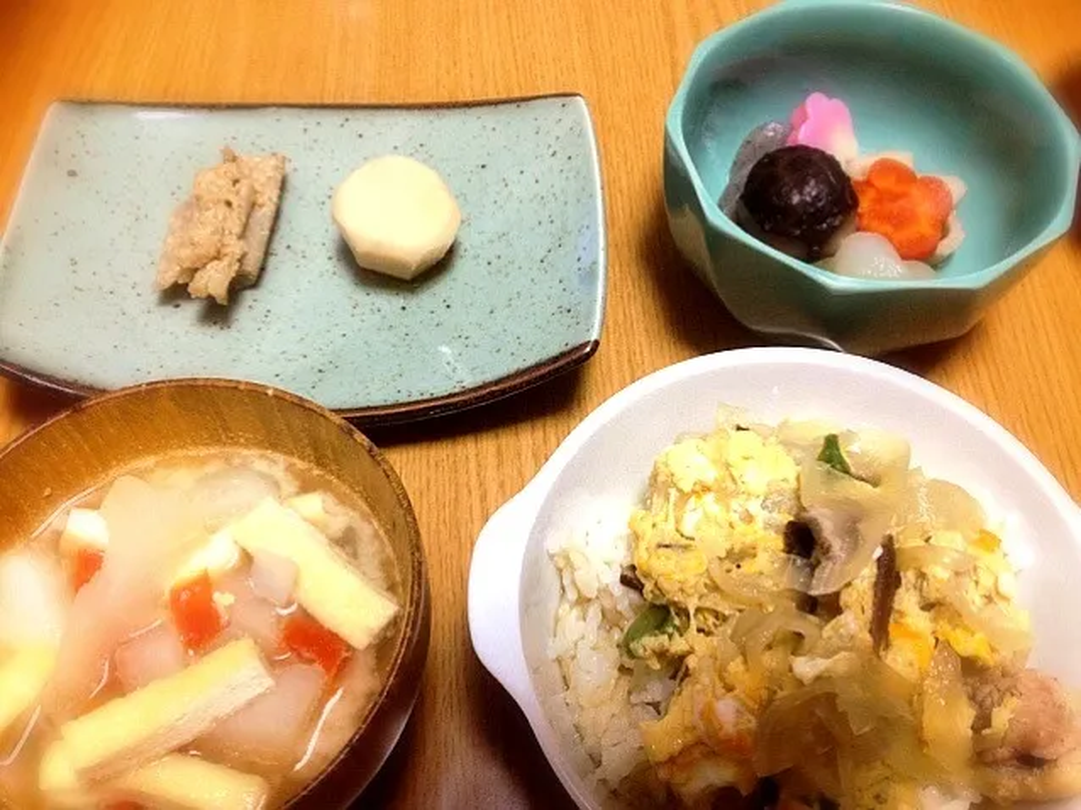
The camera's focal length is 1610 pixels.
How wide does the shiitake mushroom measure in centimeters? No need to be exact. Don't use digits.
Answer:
Three centimetres
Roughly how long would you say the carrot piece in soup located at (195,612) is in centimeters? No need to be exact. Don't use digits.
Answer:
Two centimetres
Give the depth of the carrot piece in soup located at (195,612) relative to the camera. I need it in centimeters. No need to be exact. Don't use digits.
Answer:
Thirty-nine centimetres
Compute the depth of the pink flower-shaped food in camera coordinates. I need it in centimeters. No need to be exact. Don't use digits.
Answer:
Fifty-one centimetres
